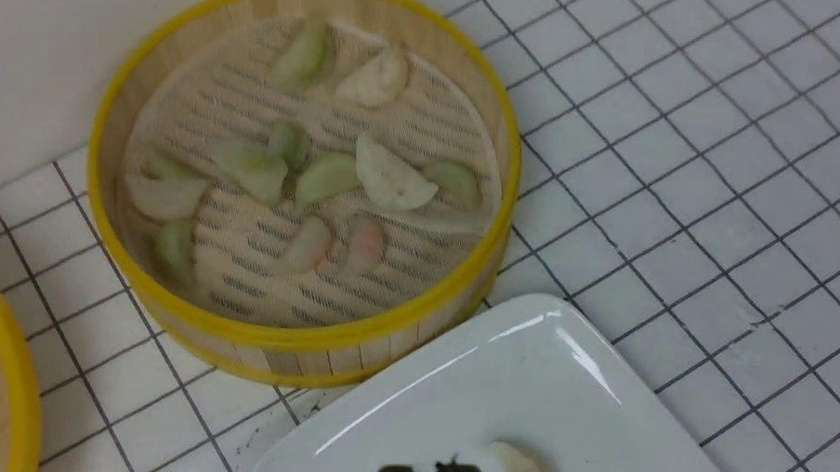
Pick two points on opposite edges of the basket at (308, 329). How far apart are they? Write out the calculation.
True size ≈ 25.8 cm
Edges: (130, 281), (490, 66)
Size in the image = sqrt((490 - 130)^2 + (281 - 66)^2) = 419 px
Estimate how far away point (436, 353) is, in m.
0.509
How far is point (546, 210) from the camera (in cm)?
57.5
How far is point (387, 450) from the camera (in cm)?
49.4
